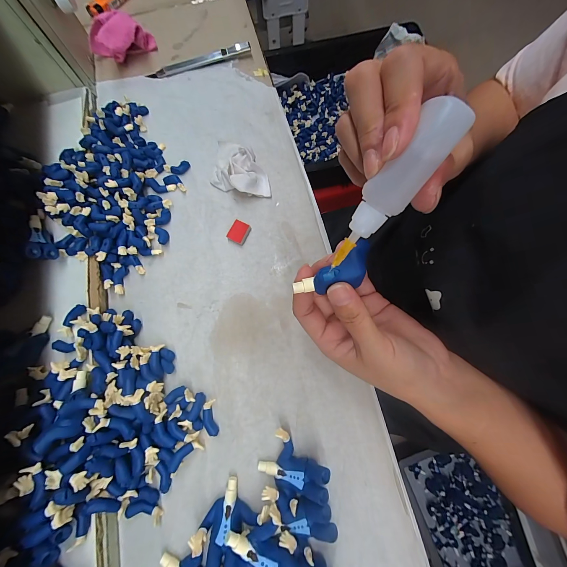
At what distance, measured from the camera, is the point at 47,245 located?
0.795 ft

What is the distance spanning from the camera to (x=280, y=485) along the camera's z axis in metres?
0.208

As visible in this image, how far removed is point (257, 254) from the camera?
0.889 feet

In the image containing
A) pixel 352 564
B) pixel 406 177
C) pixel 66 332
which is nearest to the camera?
pixel 406 177

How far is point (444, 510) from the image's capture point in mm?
780

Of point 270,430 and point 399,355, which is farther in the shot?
point 270,430

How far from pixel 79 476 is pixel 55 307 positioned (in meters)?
0.146

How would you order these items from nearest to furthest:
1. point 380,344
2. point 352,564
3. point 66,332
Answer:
point 380,344 < point 352,564 < point 66,332

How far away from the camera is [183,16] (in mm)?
358

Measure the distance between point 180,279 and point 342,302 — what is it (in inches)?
6.90

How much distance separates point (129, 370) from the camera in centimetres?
22.4

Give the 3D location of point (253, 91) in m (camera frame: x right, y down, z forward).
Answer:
(-0.037, -0.236, 0.322)

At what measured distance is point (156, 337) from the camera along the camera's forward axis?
25.1cm

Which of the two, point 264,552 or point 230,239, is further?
point 230,239

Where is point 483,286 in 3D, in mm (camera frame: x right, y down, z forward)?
(152, 2, 198)

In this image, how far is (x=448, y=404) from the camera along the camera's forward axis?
179mm

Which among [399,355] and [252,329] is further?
[252,329]

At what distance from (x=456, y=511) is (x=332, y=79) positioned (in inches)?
48.04

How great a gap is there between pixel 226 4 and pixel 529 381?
1.807 feet

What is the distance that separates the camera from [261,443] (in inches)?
8.76

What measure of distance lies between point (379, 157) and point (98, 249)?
0.854ft

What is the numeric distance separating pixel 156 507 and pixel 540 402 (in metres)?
0.300

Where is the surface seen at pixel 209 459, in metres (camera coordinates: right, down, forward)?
(-0.062, 0.149, 0.222)
